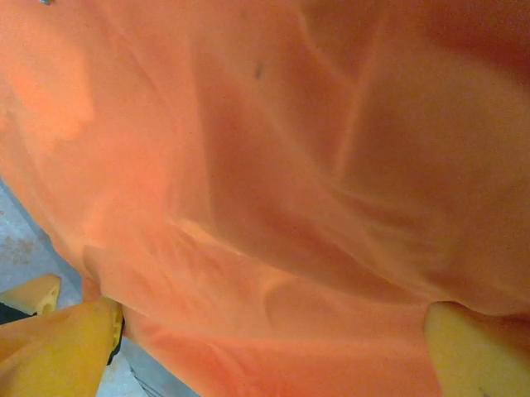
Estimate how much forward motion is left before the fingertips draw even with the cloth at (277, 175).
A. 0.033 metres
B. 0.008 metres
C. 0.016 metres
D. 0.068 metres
A. 0.033 metres

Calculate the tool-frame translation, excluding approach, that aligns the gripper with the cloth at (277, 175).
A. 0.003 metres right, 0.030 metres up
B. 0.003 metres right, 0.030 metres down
A. 0.003 metres right, 0.030 metres up

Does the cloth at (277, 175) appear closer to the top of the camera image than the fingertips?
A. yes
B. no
A. yes

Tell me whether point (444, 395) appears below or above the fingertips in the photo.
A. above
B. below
B. below

